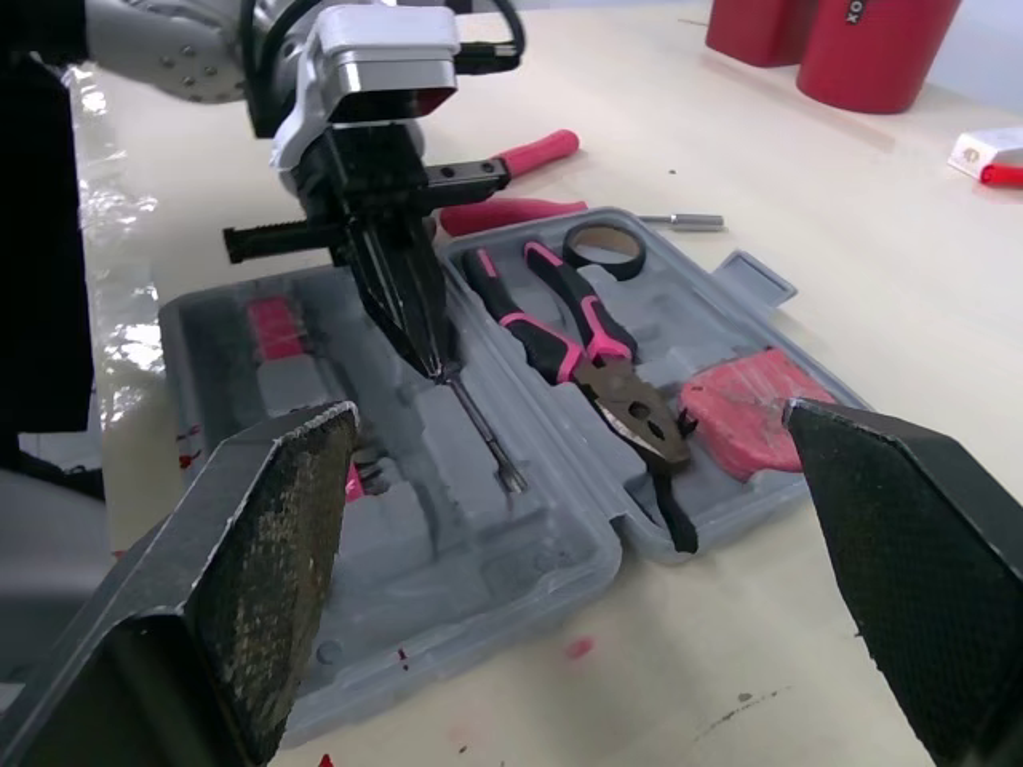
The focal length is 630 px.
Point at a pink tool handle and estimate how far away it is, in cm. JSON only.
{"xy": [560, 144], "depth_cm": 43.6}
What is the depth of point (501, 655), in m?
0.189
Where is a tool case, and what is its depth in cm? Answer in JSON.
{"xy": [456, 568], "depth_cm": 20.3}
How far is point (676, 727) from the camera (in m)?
0.178
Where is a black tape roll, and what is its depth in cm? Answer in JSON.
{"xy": [613, 238], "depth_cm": 33.9}
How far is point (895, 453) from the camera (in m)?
0.072
